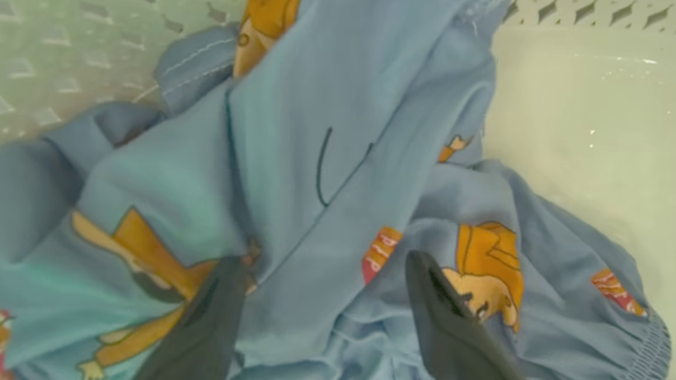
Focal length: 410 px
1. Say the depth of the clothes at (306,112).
9.4 cm
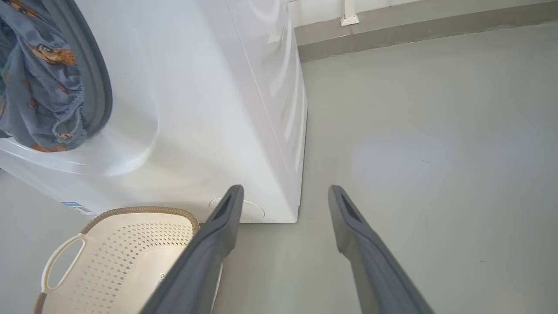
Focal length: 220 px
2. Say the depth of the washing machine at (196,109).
22.7 cm
